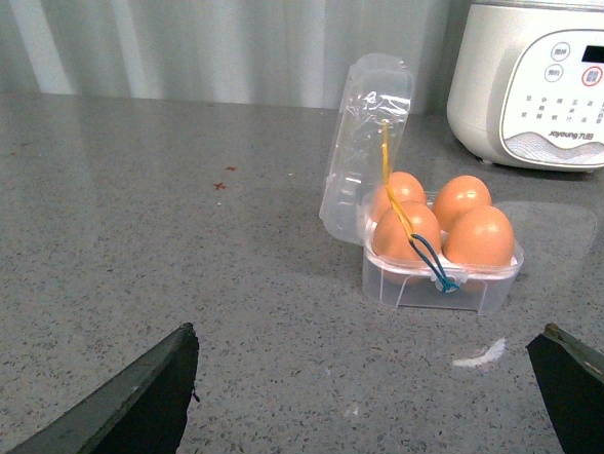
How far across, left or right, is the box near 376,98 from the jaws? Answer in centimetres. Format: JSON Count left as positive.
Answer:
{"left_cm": -1.5}
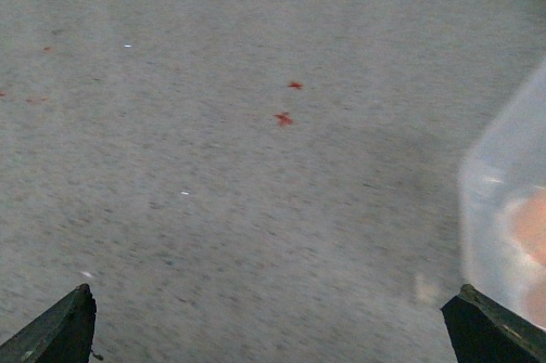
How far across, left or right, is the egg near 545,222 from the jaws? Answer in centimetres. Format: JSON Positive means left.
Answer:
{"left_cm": -13.9}
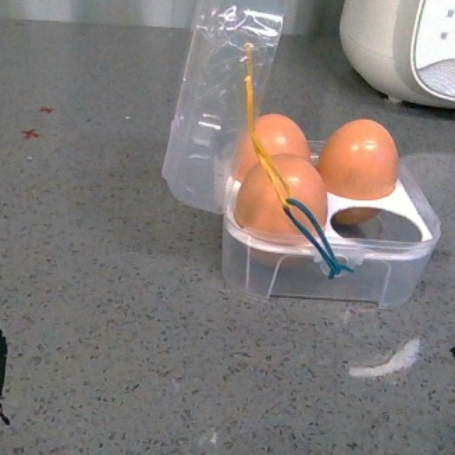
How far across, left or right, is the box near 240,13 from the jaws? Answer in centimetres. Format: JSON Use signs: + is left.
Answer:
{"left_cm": -1.2}
